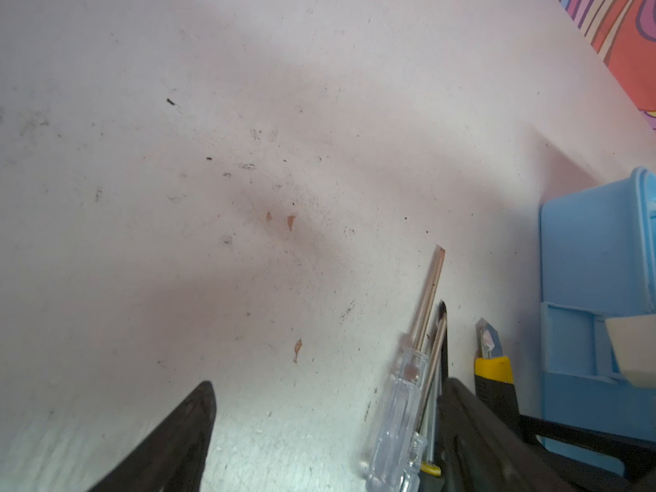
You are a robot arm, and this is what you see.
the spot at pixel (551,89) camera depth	12.6 inches
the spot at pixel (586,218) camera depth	9.2 inches
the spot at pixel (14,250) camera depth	4.0 inches
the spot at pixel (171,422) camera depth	2.9 inches
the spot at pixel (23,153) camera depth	4.1 inches
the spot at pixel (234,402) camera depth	5.1 inches
